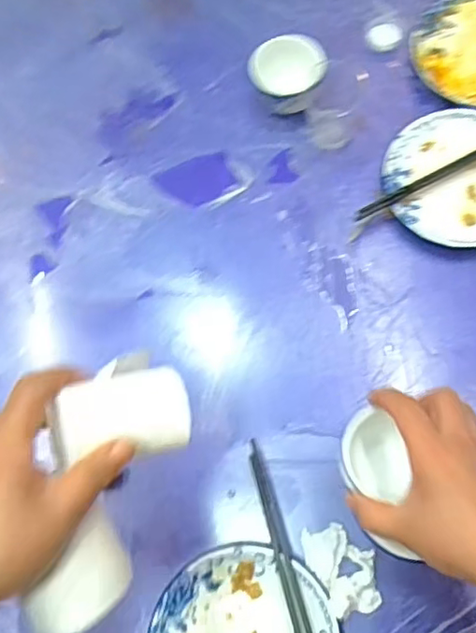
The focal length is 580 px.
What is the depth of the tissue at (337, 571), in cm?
51.0
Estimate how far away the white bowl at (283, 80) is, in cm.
62.1
